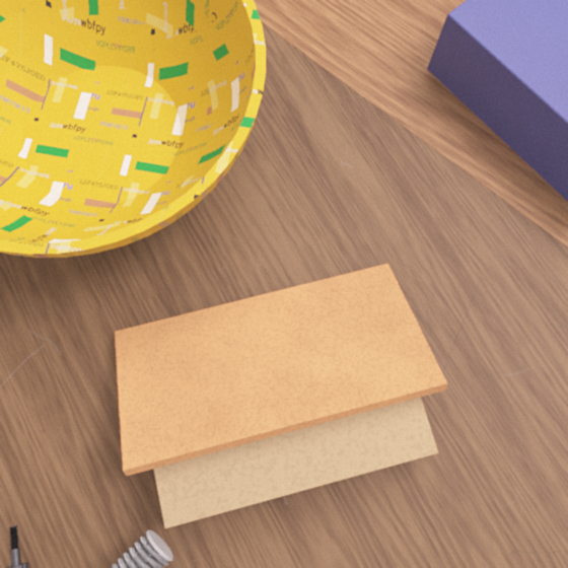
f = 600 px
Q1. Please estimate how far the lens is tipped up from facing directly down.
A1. About 16°

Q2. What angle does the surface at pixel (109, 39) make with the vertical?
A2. About 47°

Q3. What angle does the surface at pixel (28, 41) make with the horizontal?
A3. About 45°

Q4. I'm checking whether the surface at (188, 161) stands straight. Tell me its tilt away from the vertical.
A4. About 46°

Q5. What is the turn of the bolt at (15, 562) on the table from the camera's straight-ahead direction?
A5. About 13°

